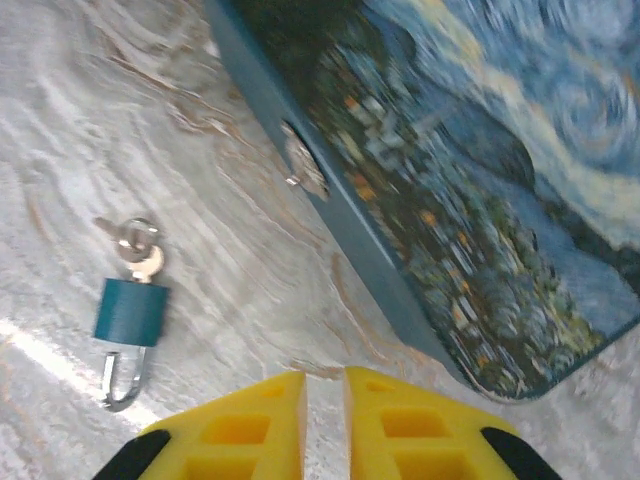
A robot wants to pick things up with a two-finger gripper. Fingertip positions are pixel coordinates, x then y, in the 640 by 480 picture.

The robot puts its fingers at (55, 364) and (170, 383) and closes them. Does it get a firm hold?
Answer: Yes

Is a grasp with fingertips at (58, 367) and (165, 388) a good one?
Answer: Yes

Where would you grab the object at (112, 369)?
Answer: [[79, 370], [144, 385]]

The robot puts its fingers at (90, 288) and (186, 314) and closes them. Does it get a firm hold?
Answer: Yes

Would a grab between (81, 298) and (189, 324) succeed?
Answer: Yes

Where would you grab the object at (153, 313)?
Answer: [[80, 301], [190, 321]]

